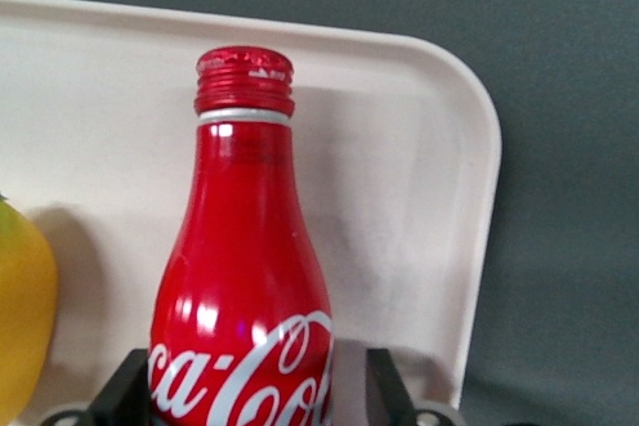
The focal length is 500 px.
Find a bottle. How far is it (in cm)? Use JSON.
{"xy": [241, 349], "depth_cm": 11.6}
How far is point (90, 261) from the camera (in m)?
0.186
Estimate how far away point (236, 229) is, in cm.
12.7
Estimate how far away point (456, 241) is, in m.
0.168
